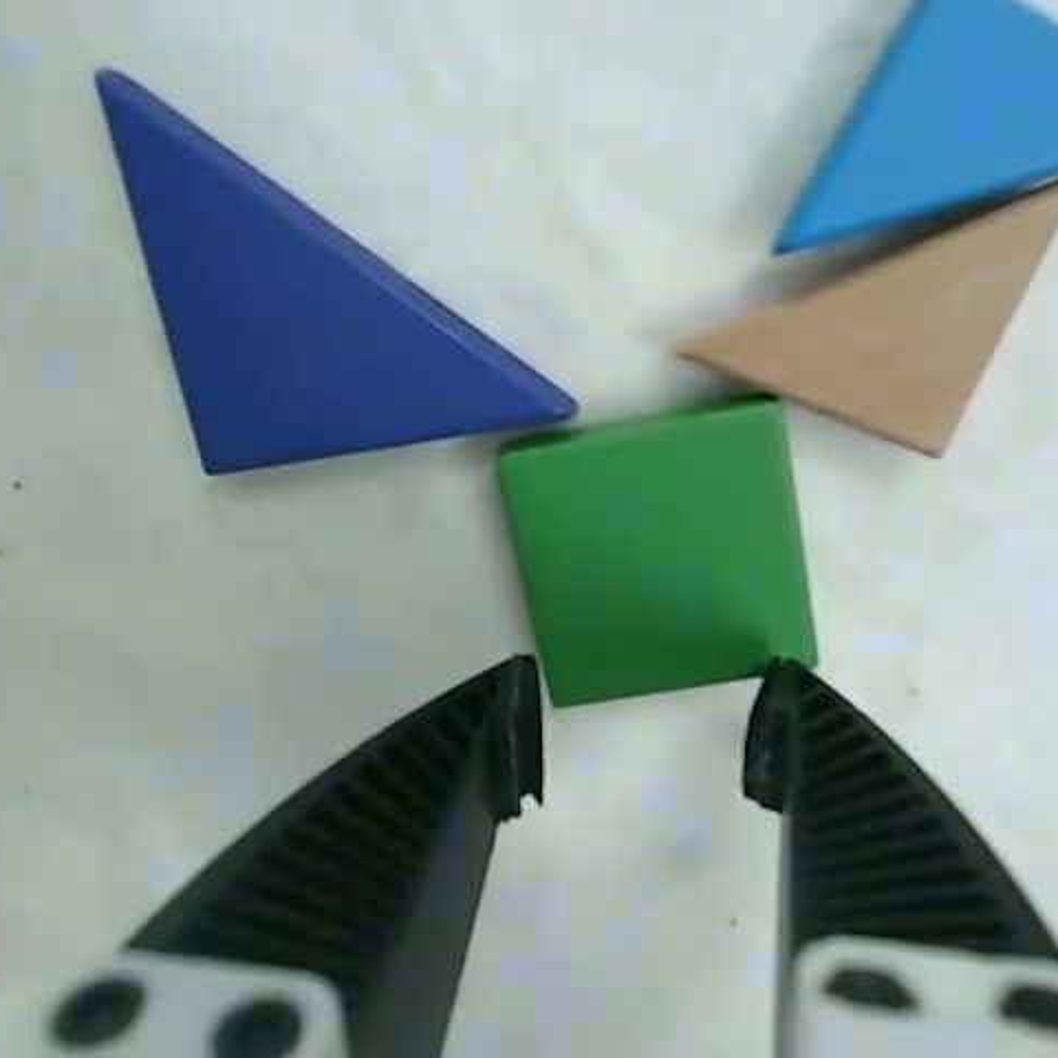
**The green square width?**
about 3.5 cm

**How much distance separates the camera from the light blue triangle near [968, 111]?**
about 10.4 cm

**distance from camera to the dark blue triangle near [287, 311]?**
about 11.7 cm

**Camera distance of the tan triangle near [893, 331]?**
about 11.2 cm

